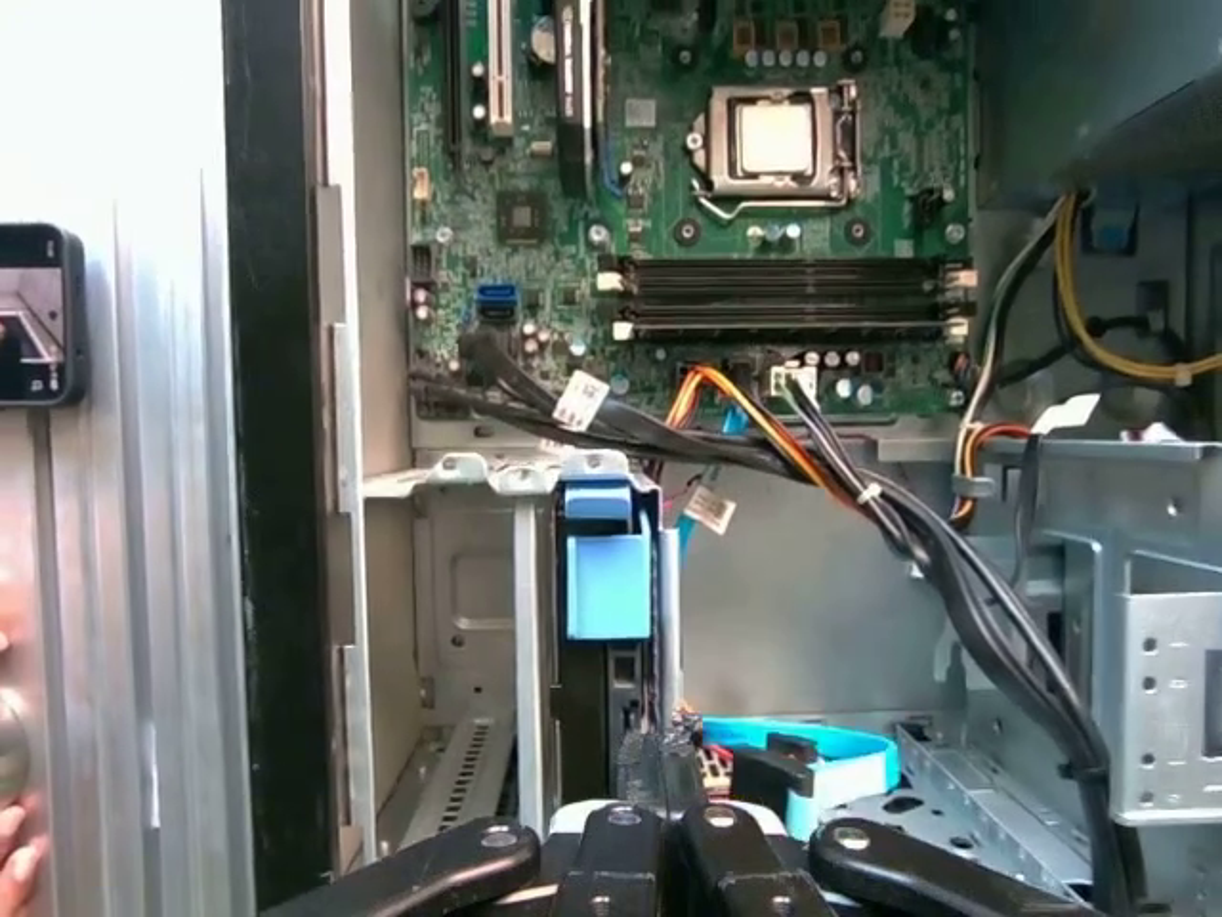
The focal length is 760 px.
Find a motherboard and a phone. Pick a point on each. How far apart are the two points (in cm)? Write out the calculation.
Motherboard: at (659, 186), depth ≈ 32.6 cm
Phone: at (44, 363), depth ≈ 32.4 cm
Offset across the image ≈ 27.8 cm
Depth offset = 32.6 − 32.4 = 0.2 cm
Total distance = √(offset across the image² + depth offset²) = √(27.8² + 0.2²) = 27.8 cm
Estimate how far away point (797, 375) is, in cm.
30.8
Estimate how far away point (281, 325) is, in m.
0.169
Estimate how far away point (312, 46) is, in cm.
17.0
